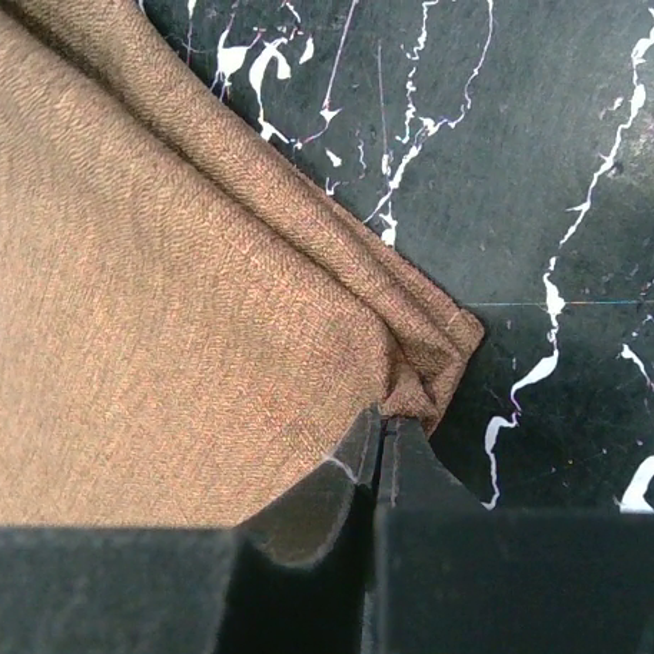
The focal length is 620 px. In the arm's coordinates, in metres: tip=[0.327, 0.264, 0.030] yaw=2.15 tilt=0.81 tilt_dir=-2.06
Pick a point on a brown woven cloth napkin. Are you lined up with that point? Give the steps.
Brown woven cloth napkin: at (115, 321)
Where the gripper would land if lowered vertically: (406, 410)
Error right in the picture ≈ -0.091 m
Error up in the picture ≈ 0.019 m
Picture right, in the arm's axes = (cos(yaw), sin(yaw)) = (cos(2.15), sin(2.15)) = (-0.547, 0.837)
Picture up, in the arm's axes = (-sin(yaw), cos(yaw)) = (-0.837, -0.547)
Move = error right × picture right + error up × picture up = -0.091 × (-0.547, 0.837) + 0.019 × (-0.837, -0.547) = (0.034, -0.087) m
Goal = tip + move = (0.327, 0.264) + (0.034, -0.087) = (0.361, 0.177) m
Length of the move = √(0.034² + (-0.087)²) = 0.093 m
Lined up (within 0.02 m)? 0.093 ≥ 0.02, so no
